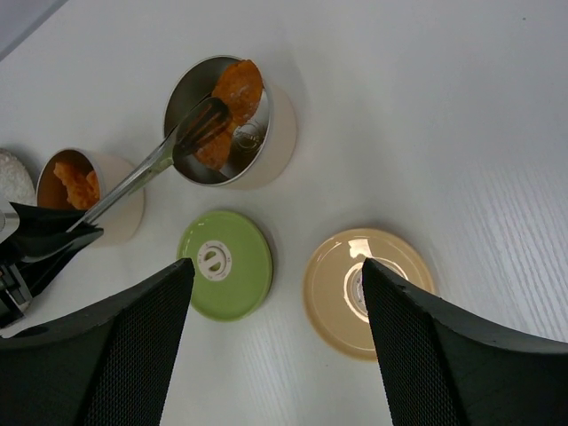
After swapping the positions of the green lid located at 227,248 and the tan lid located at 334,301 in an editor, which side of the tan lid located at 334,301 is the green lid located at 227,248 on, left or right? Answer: Right.
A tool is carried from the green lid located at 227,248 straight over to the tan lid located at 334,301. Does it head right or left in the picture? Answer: Right.
